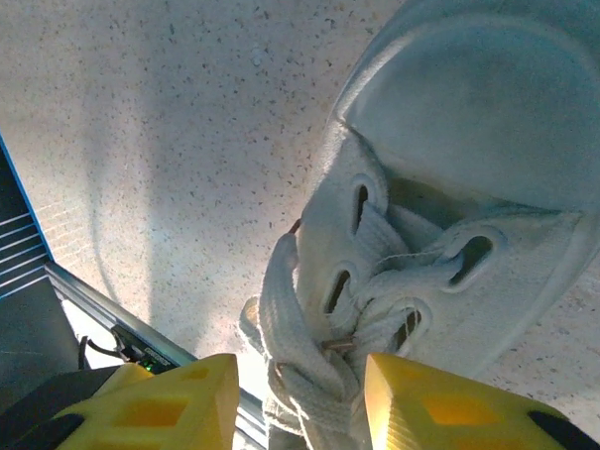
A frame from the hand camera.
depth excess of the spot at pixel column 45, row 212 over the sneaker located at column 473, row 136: 41 cm
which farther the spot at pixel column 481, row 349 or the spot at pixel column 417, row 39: the spot at pixel column 481, row 349
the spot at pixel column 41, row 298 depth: 64 cm
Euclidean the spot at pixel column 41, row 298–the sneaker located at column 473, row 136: 74 cm
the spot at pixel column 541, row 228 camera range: 10 cm
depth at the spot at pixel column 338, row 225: 14 cm
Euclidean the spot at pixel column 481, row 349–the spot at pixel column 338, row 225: 6 cm
